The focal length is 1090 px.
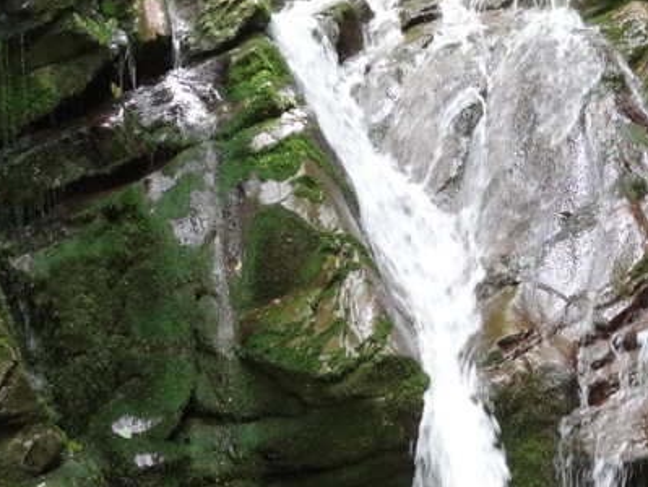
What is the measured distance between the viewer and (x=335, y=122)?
9658 mm

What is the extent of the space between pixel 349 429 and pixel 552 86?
362 centimetres

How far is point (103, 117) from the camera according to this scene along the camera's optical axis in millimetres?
8795

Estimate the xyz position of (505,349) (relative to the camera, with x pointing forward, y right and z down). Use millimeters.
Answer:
(7900, 1340, 783)

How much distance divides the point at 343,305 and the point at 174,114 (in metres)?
2.27

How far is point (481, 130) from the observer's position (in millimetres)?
9354

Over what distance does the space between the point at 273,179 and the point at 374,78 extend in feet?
7.73

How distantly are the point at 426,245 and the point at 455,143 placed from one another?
3.55ft

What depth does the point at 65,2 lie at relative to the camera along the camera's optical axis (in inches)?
343

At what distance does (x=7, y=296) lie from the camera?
27.0 feet

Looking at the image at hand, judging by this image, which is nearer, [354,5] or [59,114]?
[59,114]

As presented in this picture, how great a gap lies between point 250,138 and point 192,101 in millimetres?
671

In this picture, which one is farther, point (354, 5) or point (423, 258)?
point (354, 5)

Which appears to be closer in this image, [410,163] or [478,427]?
[478,427]

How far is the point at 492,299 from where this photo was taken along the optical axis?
27.3 ft

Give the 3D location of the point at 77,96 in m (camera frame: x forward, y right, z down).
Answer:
(8.81, -1.92, -1.16)

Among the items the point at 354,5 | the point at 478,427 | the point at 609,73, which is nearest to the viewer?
the point at 478,427

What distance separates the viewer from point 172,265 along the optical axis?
8.31 m

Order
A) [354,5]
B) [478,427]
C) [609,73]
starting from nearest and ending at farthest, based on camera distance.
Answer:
[478,427] → [609,73] → [354,5]

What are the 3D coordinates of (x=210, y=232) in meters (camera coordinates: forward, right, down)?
(8.33, -0.84, -0.08)

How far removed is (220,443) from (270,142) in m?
2.32

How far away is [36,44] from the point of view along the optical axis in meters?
8.71

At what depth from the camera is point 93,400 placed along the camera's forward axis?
8.12 metres
